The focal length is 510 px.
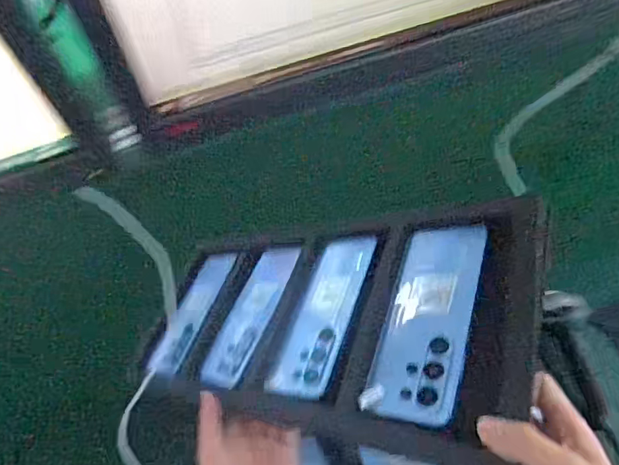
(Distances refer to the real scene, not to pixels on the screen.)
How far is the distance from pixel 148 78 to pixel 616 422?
607 millimetres

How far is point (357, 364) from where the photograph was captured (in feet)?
1.89

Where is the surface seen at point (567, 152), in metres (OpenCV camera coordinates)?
(0.446, -0.137, 0.878)

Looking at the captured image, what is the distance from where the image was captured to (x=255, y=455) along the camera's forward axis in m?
0.48

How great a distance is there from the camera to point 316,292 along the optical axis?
20.46 inches

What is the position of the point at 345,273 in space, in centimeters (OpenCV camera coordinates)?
(3.6, 4.0, 50.7)

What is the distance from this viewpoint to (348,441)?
21.86 inches

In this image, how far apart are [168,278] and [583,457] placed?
1.171ft

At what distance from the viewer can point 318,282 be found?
52.7cm

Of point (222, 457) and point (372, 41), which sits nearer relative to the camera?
point (372, 41)

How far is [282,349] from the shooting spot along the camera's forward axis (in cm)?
50.1

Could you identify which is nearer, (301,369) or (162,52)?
(162,52)

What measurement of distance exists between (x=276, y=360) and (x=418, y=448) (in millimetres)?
194

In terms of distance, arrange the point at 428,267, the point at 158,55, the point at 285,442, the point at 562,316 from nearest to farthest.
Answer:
the point at 158,55, the point at 428,267, the point at 285,442, the point at 562,316

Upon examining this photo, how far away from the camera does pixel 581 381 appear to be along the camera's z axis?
0.60 m

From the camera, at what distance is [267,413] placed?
55.5 centimetres

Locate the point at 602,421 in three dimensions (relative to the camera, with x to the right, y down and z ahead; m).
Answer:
(0.334, 0.215, 0.579)

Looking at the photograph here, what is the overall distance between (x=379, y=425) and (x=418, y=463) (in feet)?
0.18

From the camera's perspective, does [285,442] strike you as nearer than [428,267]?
No

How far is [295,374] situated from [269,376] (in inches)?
1.37

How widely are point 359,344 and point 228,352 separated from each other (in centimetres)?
14.5

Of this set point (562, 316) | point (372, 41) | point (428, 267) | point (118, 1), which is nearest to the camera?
point (118, 1)

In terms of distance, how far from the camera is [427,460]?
0.54 m
